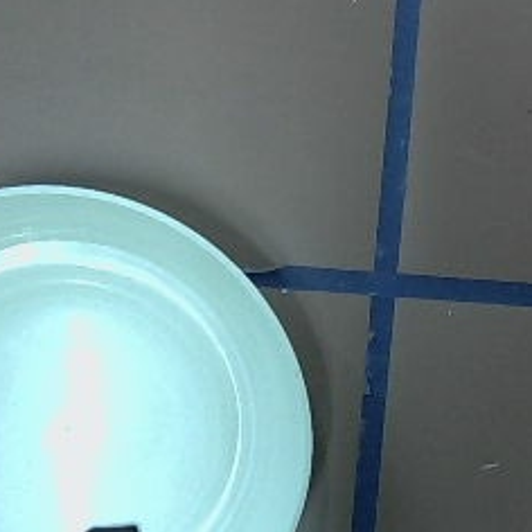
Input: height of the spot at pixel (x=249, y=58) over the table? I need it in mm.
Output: About 0 mm.
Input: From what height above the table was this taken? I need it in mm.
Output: About 426 mm.
